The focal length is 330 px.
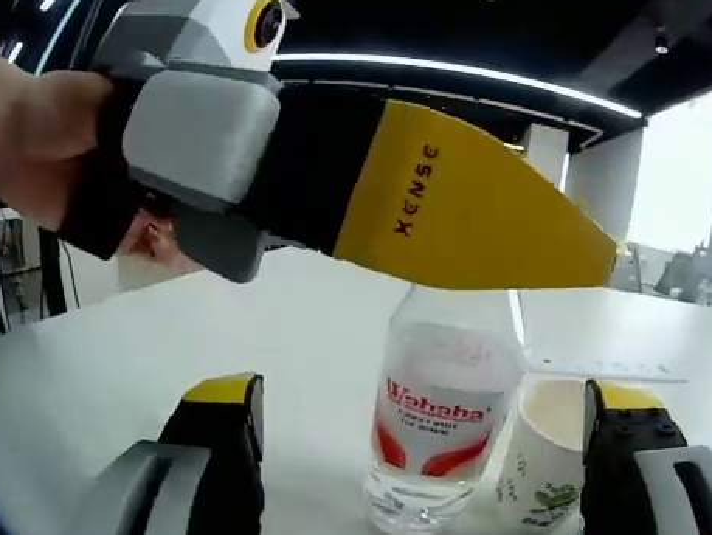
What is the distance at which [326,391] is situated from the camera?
0.262 m

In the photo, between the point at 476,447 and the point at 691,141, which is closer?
the point at 476,447

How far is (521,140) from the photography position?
488.4cm

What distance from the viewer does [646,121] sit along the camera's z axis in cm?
273.8

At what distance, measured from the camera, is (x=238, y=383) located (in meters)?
0.106

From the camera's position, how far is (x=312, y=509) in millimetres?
145

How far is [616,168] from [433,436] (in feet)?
17.316

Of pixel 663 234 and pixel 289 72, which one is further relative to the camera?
pixel 289 72

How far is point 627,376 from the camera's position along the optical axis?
0.944 feet

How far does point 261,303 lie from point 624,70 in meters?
4.007

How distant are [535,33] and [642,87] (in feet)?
5.341

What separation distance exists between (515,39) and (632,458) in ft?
11.818

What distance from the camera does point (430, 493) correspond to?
0.111 m

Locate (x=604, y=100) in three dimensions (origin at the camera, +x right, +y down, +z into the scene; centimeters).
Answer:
(297.1, -204.9, 275.8)

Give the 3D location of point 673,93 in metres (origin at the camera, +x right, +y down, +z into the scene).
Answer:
(3.615, -1.999, 2.009)

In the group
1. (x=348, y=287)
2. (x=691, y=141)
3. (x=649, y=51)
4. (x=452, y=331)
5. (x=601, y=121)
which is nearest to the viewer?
(x=452, y=331)

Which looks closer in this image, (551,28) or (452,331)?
(452,331)

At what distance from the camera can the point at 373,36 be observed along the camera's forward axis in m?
2.943

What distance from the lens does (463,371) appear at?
9.8 cm

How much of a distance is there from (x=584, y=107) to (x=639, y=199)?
162.9 centimetres

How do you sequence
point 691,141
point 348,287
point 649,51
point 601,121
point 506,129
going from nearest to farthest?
1. point 348,287
2. point 649,51
3. point 691,141
4. point 601,121
5. point 506,129

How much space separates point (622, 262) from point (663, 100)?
2346mm

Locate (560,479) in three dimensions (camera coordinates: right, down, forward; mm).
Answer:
(83, 99, 102)
